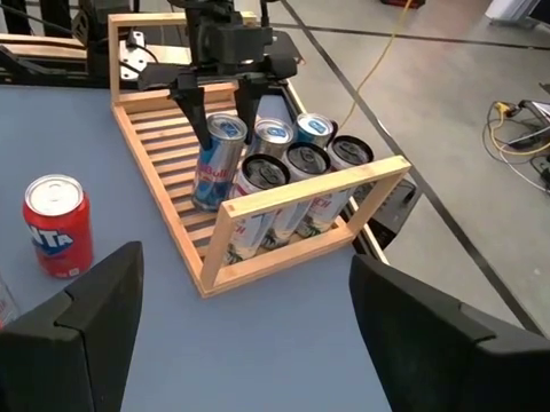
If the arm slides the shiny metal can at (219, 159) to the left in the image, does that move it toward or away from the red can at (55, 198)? toward
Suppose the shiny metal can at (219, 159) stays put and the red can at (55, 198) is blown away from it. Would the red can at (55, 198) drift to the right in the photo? no
